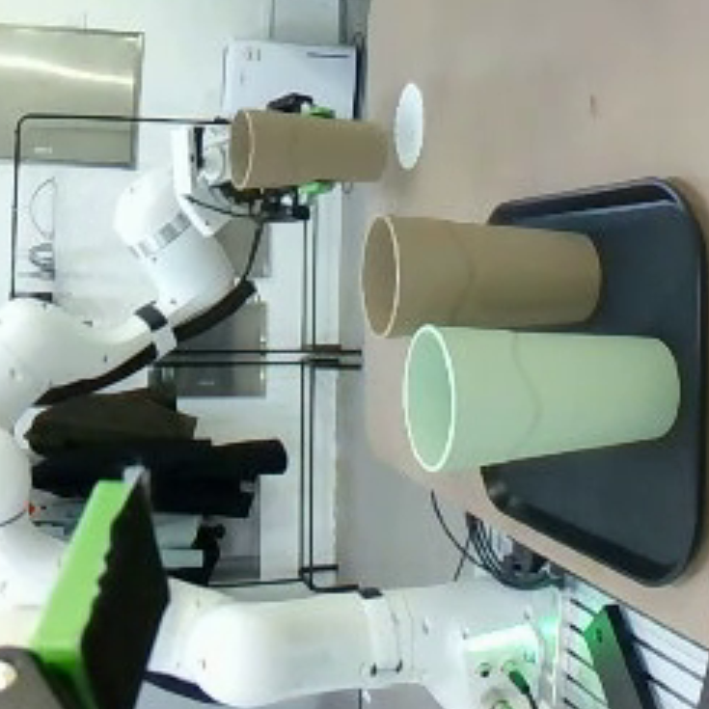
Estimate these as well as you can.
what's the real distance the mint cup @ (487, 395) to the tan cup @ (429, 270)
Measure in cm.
Approximately 12.4 centimeters.

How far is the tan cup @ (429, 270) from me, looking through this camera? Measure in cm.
Looks like 68.2 centimeters.

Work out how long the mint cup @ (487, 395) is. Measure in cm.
around 17.2 centimeters

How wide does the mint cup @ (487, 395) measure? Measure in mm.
I'd estimate 73 millimeters.

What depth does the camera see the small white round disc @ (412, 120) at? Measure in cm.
I'd estimate 115.4 centimeters.

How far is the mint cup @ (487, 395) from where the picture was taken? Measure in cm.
It's about 58.0 centimeters away.

